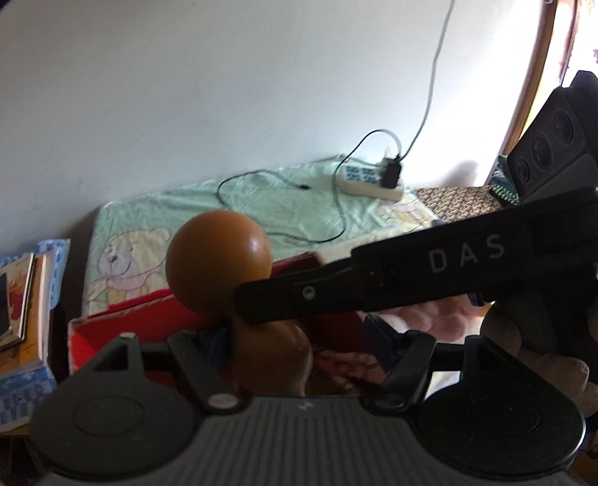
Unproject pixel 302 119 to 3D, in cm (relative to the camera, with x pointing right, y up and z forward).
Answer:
(0.6, 30.4, 65.9)

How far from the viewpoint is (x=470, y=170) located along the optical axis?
112.0 centimetres

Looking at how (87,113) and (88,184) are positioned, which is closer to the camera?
(87,113)

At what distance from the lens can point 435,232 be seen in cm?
7.7

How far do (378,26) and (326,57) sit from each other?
172mm

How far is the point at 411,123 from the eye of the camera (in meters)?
0.803

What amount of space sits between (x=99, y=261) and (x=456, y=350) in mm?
557

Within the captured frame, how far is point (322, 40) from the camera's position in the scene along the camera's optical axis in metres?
0.531

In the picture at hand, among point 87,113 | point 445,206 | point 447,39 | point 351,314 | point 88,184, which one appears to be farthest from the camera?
point 445,206

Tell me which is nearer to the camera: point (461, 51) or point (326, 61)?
point (326, 61)

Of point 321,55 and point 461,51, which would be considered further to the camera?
point 461,51

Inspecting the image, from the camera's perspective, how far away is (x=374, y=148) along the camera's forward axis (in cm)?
81.5

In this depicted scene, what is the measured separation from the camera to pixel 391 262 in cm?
8.8

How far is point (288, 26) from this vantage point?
0.481 metres

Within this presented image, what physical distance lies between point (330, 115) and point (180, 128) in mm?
373

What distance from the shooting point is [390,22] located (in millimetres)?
538

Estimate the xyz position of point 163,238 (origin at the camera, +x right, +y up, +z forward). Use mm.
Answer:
(-258, 10, 500)

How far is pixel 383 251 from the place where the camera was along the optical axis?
3.49 inches

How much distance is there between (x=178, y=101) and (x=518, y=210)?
0.612m

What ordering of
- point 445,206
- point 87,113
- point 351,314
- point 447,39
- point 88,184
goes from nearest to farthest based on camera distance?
point 351,314
point 87,113
point 88,184
point 447,39
point 445,206

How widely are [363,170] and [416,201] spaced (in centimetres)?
15.6

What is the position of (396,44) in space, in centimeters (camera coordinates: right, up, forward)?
(25.5, 53.5, 59.5)

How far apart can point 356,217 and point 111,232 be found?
20.49 inches
